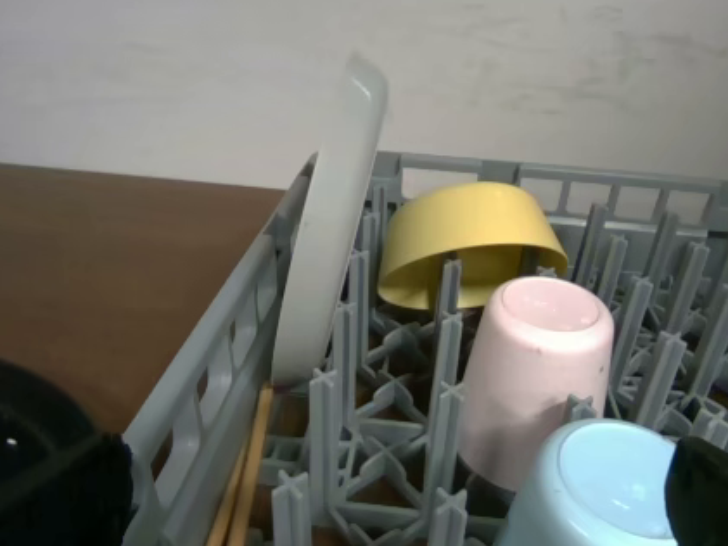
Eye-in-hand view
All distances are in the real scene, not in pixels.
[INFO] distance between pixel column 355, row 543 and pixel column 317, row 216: 14.8 centimetres
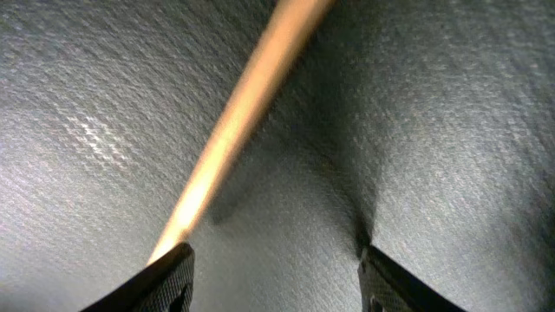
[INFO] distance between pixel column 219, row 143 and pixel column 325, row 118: 3.2 centimetres
